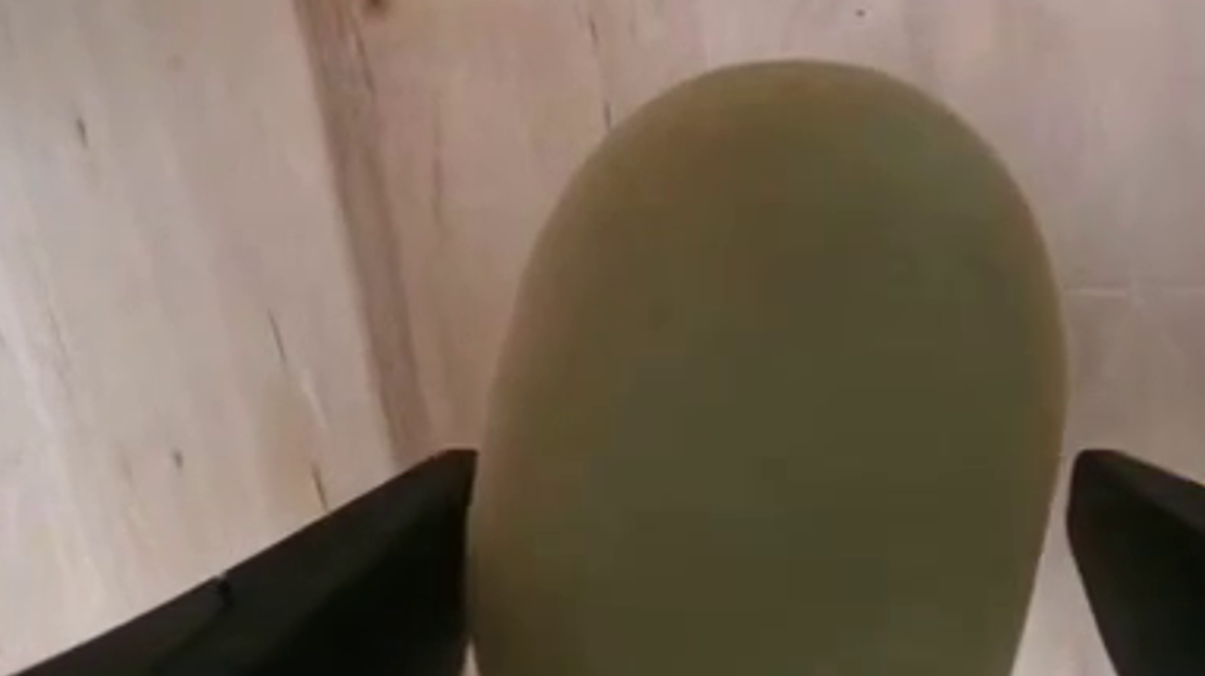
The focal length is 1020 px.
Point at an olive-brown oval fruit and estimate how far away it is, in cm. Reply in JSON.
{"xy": [766, 476], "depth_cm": 8.3}
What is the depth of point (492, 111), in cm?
11.7
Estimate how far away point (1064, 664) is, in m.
0.121
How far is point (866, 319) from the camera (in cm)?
8.2
